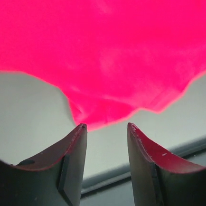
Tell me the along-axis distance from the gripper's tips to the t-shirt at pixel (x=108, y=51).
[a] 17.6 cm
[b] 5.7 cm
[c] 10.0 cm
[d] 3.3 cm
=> [c]
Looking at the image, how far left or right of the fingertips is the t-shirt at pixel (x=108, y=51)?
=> right 0.1 cm
